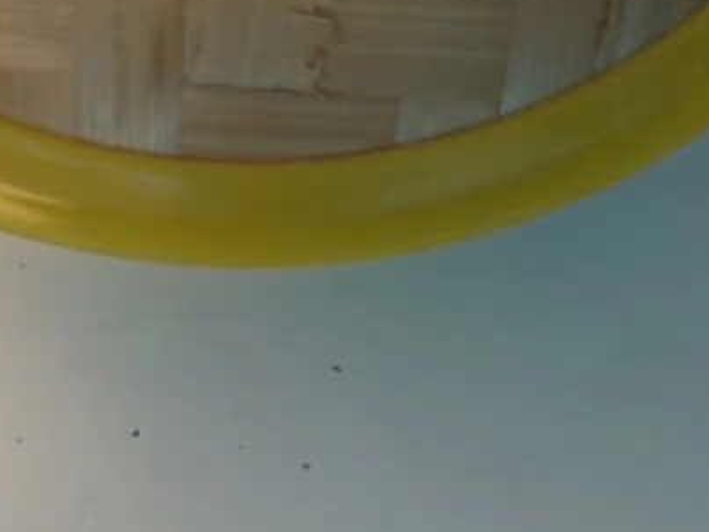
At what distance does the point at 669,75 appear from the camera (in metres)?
0.211

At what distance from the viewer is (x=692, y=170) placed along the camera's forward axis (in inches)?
9.03

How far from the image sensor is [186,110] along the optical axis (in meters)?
0.206

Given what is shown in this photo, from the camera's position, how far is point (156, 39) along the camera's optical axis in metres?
0.203

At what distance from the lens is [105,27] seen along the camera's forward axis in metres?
0.202

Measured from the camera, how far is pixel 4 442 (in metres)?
0.226

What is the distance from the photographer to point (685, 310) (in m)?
0.233

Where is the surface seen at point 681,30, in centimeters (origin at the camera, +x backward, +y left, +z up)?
(-21.0, -4.3, 3.1)

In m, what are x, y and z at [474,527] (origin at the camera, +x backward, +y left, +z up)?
(-0.235, -0.018, -0.039)

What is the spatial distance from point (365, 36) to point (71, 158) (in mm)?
41

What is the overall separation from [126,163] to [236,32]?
0.073 ft

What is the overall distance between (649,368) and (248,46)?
7.7cm

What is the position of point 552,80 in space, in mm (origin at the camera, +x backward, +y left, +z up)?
(-209, -26, 24)

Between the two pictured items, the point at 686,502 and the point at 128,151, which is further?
the point at 686,502

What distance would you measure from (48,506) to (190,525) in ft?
0.067

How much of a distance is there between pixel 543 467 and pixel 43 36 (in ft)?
0.312

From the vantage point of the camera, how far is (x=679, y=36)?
21.0cm

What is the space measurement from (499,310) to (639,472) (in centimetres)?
3.3

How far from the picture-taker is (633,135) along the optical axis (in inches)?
8.38
